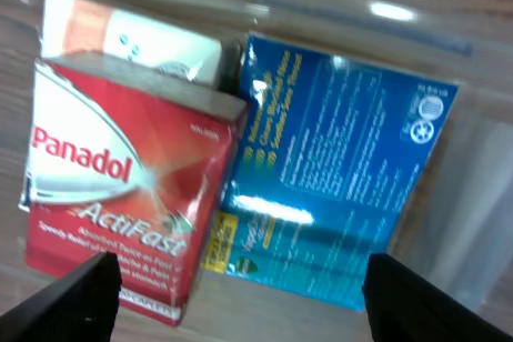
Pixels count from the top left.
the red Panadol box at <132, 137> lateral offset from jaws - 1.3 inches left
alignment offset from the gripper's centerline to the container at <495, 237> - 5.1 inches right / 1.9 inches down
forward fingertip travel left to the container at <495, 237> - 2.9 inches
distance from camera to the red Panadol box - 4.6 inches
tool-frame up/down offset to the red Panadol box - 0.9 inches up
